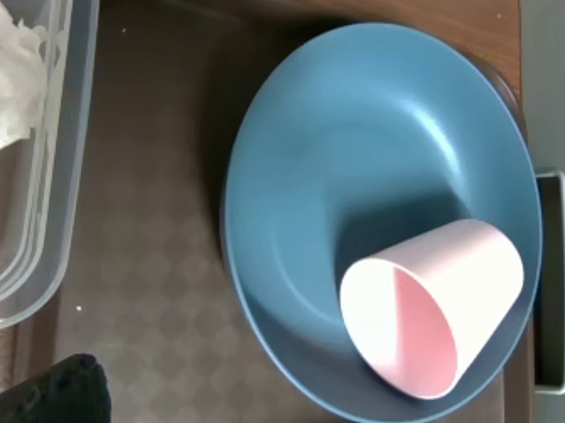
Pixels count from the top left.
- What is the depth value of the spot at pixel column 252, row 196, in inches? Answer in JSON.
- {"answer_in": 10.8}
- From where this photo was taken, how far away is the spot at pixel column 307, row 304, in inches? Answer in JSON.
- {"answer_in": 11.5}
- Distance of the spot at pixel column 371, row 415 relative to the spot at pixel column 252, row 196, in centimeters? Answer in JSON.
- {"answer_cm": 11.8}
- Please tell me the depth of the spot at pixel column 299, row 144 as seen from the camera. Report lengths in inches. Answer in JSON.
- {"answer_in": 11.6}
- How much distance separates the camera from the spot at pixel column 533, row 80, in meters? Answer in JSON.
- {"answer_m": 0.387}
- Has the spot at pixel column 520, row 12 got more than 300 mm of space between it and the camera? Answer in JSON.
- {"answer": true}
